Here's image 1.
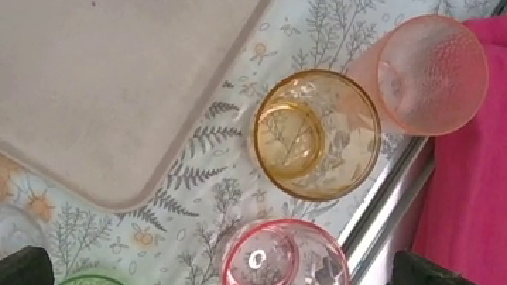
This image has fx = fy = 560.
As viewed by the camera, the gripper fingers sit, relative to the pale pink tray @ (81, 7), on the right.
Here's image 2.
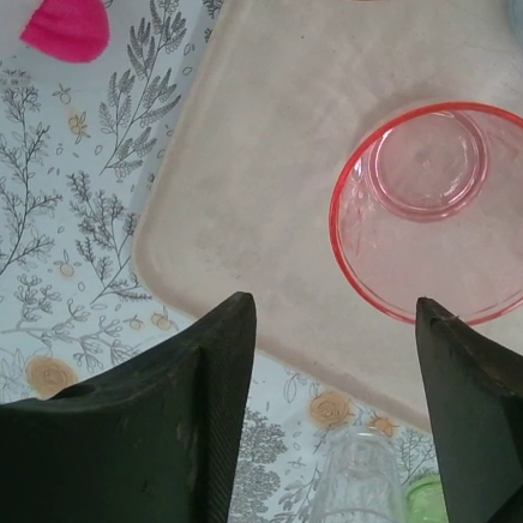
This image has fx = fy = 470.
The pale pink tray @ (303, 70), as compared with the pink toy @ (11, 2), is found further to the right in the image.
